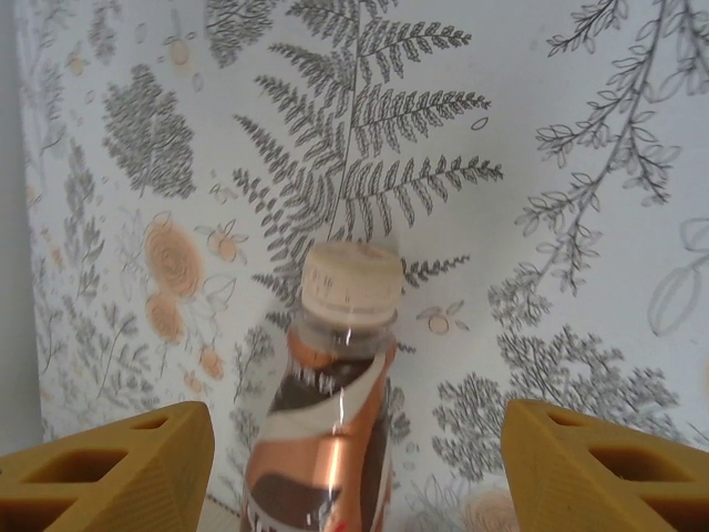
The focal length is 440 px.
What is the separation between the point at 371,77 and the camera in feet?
0.44

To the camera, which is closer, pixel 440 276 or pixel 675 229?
pixel 675 229

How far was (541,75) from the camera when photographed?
11.2cm

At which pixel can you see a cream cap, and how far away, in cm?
[352, 283], 12.9 cm

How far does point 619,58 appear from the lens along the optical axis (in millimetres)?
102

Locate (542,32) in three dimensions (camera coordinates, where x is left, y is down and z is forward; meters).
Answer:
(-0.047, -0.058, 0.109)

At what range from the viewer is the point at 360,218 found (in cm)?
15.5

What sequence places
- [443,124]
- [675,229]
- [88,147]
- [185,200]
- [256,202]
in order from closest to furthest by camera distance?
[675,229], [443,124], [256,202], [185,200], [88,147]

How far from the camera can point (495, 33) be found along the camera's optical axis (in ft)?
0.37

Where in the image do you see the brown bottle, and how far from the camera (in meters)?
[332, 410], 0.137 meters

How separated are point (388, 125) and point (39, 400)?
512 mm

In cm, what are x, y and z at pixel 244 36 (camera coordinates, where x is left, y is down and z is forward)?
(3.9, -8.1, 15.3)

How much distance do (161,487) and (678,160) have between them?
0.13m

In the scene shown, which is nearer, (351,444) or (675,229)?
(675,229)

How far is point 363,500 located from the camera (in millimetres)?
145

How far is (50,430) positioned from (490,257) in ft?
1.50

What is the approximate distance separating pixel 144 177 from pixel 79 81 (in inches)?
2.22

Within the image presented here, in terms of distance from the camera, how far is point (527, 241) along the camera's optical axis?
128 millimetres

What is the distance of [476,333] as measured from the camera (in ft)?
0.48
